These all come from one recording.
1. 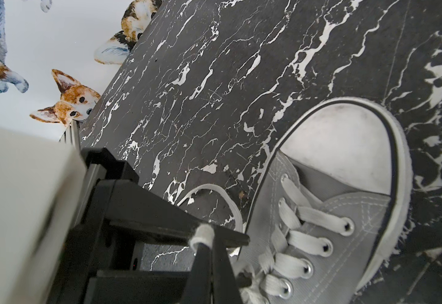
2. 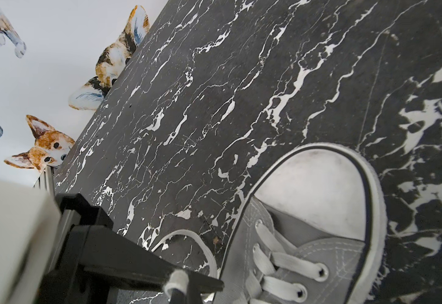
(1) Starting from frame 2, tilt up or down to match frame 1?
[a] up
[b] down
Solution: b
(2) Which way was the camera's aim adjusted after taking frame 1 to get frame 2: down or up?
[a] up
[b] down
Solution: a
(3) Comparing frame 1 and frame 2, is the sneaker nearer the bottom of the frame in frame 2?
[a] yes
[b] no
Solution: a
